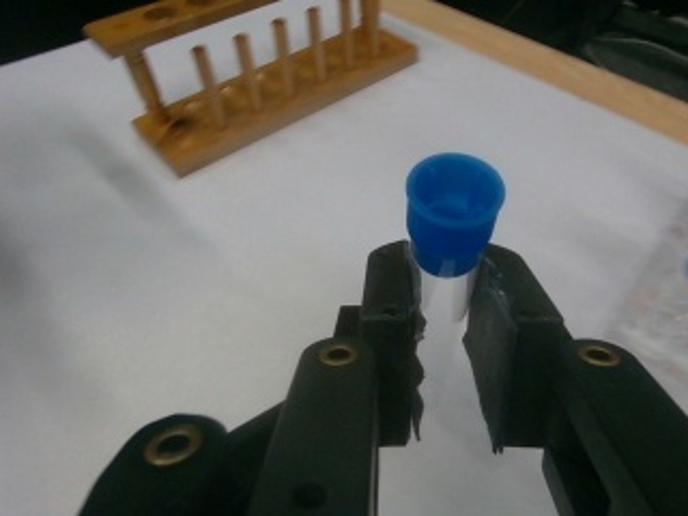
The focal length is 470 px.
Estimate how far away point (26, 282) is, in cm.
26.8
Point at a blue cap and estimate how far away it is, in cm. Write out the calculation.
Location: (454, 185)
Edge pixels: (407, 215), (495, 215)
Size in the image = 495 - 407 = 88 px
Real size ≈ 1.3 cm
Distance = focal length · real size / size in the image = 470 · 1.3 / 88 = 6.9 cm
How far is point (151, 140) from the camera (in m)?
0.330
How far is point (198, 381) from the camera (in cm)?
23.2
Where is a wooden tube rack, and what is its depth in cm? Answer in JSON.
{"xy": [194, 130], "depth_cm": 33.8}
